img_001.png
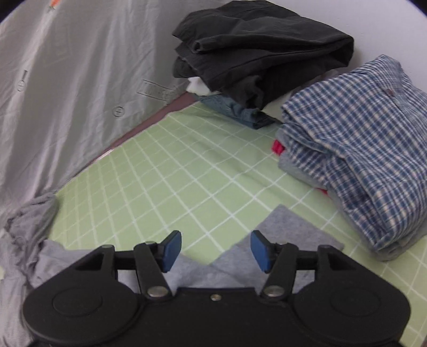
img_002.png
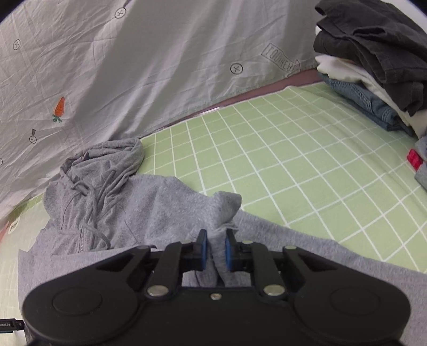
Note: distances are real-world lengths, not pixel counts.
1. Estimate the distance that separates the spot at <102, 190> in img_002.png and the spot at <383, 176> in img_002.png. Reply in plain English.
I'd say 0.431 m.
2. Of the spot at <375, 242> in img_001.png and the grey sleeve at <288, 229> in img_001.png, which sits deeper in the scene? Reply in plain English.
That's the grey sleeve at <288, 229> in img_001.png.
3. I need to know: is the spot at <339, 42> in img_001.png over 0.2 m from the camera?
Yes
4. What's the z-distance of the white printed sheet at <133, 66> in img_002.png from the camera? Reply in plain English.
0.358 m or so.
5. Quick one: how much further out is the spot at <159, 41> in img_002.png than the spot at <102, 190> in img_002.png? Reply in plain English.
I'd say 0.045 m.
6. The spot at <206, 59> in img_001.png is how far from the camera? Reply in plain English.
0.234 m, roughly.
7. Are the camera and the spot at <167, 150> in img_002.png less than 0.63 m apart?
Yes
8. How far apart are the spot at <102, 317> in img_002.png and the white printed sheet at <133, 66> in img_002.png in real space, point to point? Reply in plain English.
The distance is about 0.467 m.
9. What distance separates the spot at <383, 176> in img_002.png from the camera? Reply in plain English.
0.205 m, roughly.
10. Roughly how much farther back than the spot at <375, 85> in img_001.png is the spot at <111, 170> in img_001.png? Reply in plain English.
0.243 m behind.
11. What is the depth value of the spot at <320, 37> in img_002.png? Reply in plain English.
Its depth is about 0.254 m.
